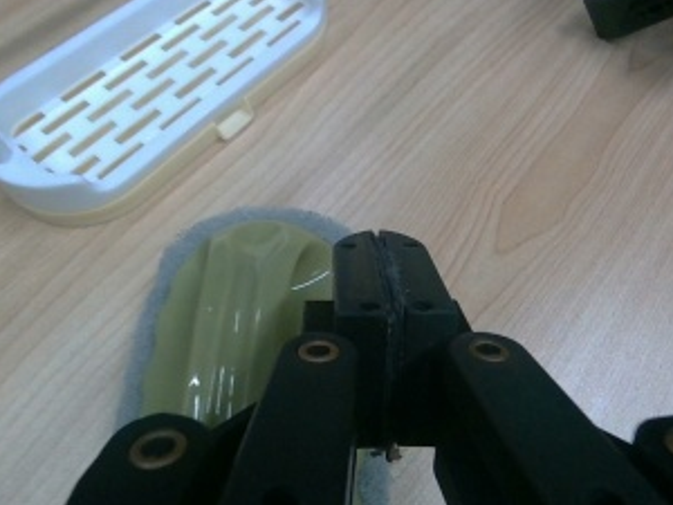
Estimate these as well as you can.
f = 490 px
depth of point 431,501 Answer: The camera is 148 millimetres from point 431,501.
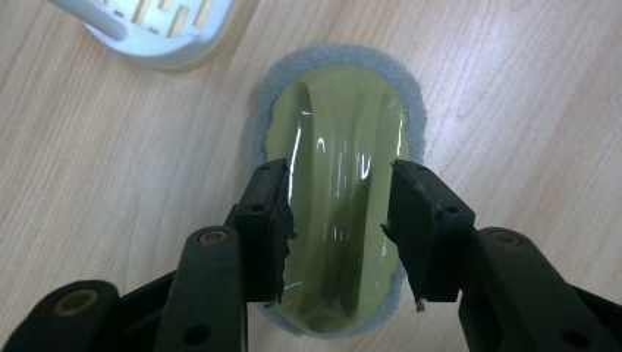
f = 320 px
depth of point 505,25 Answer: The camera is 158 millimetres from point 505,25.
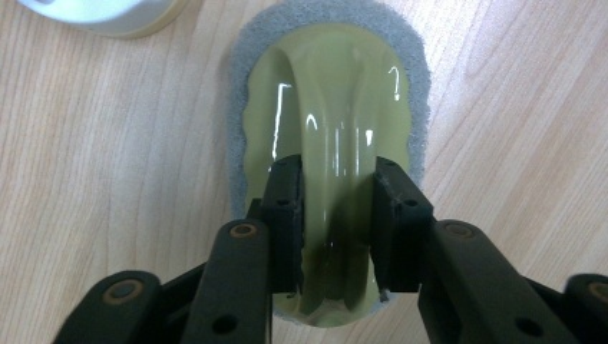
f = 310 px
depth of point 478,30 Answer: The camera is 134 millimetres from point 478,30.
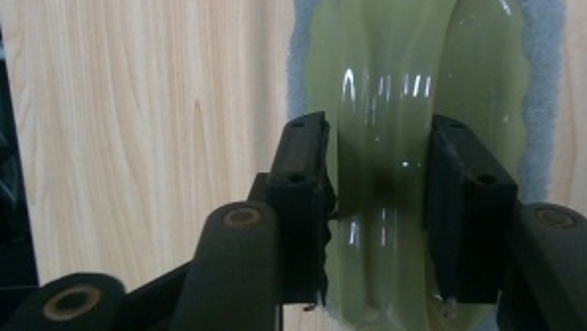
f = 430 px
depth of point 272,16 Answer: The camera is 188 millimetres from point 272,16.
